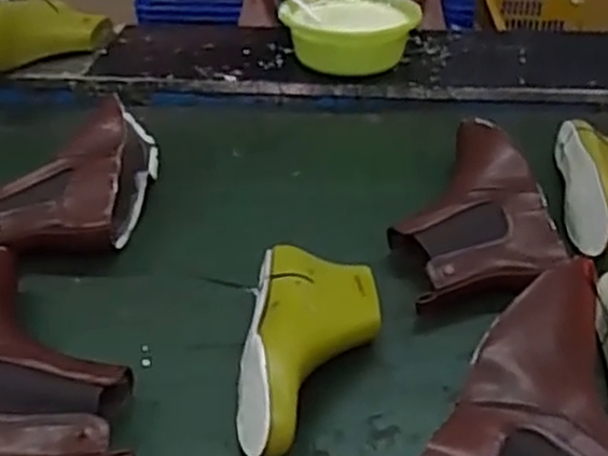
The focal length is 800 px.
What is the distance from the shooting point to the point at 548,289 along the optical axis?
654 mm

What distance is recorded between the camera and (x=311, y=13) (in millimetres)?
1107

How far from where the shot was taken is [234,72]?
3.583 feet

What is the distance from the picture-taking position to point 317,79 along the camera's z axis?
110.5 cm

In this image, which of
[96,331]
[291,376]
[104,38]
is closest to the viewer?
[291,376]

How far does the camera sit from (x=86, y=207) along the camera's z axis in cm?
82.1

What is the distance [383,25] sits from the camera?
43.10 inches

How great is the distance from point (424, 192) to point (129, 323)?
1.160ft

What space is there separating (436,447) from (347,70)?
2.132 feet

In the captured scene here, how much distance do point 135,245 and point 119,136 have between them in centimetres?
12.9

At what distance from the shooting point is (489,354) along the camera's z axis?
0.624 meters

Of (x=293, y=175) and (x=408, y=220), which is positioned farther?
(x=293, y=175)

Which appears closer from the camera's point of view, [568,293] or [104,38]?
[568,293]

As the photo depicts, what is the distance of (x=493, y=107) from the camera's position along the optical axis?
41.57 inches

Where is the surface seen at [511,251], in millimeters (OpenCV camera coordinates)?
(196, 22, 747)

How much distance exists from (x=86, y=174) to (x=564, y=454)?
54.4 cm

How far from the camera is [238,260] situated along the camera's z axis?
2.756ft

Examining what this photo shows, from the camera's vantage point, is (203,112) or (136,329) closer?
(136,329)

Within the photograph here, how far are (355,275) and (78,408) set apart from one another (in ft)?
0.899

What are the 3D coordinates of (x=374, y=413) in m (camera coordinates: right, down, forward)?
(0.058, 0.153, 0.656)

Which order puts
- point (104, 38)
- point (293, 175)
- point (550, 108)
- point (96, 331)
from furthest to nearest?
point (104, 38) > point (550, 108) > point (293, 175) > point (96, 331)

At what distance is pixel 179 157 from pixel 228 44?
0.285 meters

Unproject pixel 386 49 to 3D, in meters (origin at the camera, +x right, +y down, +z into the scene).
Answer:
(0.114, -0.247, 1.096)
